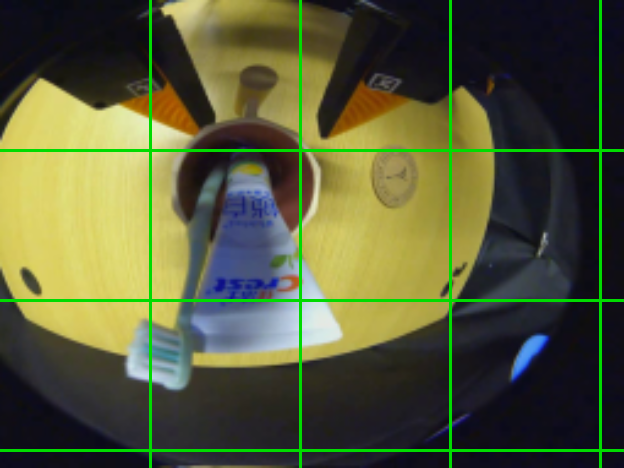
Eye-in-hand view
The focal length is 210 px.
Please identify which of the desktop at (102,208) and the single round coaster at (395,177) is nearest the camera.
desktop
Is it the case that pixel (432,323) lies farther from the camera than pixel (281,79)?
yes
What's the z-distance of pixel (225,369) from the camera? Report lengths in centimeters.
23.8
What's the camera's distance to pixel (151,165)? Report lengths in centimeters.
13.9
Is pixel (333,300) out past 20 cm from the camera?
yes
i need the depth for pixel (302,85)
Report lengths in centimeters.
17.1
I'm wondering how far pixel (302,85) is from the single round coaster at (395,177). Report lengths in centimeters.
17.1
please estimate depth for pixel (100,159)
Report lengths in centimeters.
10.9
